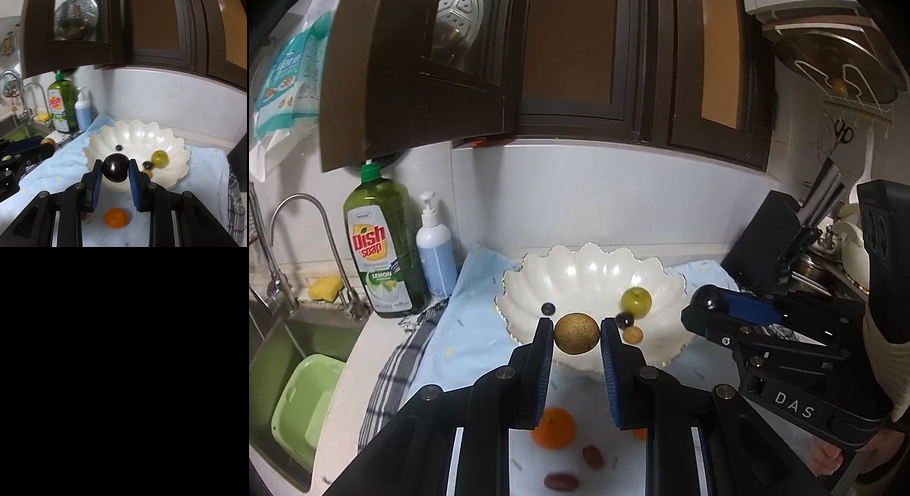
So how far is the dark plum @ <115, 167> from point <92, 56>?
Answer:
Measured point to point, the dark plum @ <115, 167> and point <92, 56> are 30.8 cm apart.
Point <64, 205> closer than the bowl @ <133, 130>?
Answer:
Yes
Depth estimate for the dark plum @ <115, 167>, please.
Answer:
The scene depth at the dark plum @ <115, 167> is 10.3 cm.
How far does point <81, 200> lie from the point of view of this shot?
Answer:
Point <81, 200> has a depth from the camera of 6.4 cm.
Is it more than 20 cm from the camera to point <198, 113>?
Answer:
Yes
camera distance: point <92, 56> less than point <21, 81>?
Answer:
Yes
